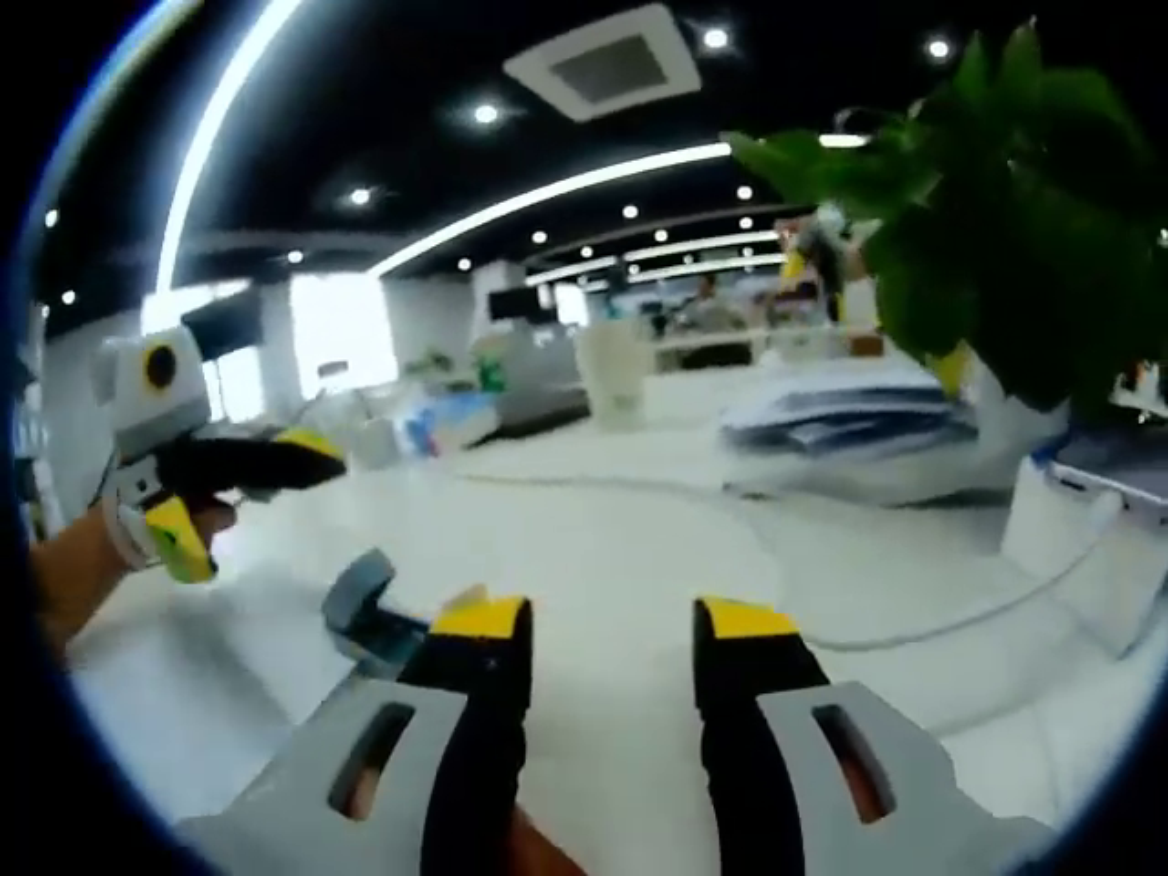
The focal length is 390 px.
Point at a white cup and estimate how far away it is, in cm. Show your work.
Pixel: (610, 347)
Opposite edges: (581, 375), (645, 375)
Size in the image = 645 − 581 = 64 px
Physical size ≈ 7.5 cm
Distance = focal length × physical size / size in the image = 390 × 7.5 / 64 = 45.7 cm
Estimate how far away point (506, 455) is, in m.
0.432
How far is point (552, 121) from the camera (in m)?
2.515
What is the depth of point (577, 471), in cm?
33.9
